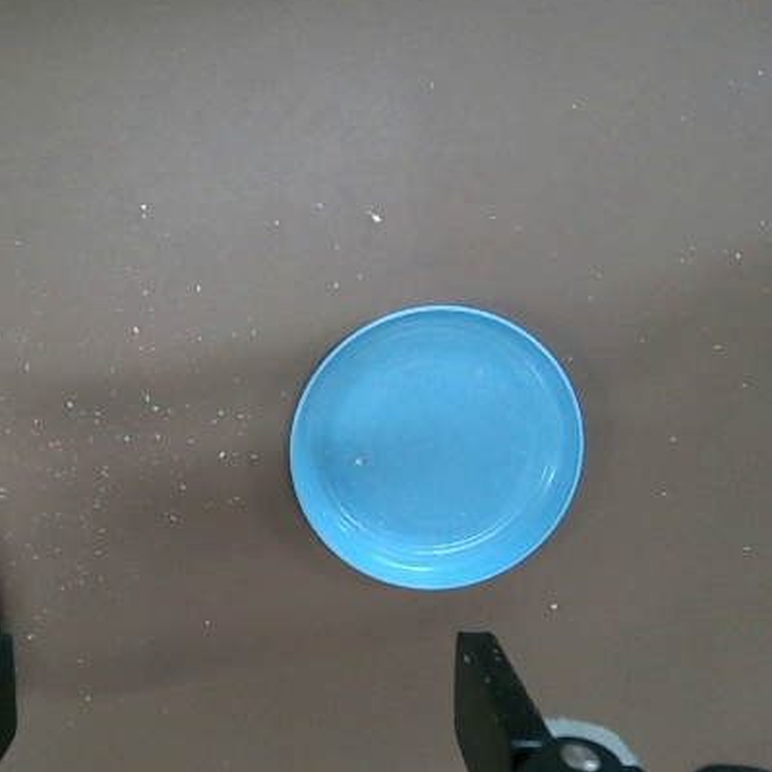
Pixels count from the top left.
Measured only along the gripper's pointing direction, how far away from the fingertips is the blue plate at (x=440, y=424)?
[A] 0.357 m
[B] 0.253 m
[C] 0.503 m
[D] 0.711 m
[A]
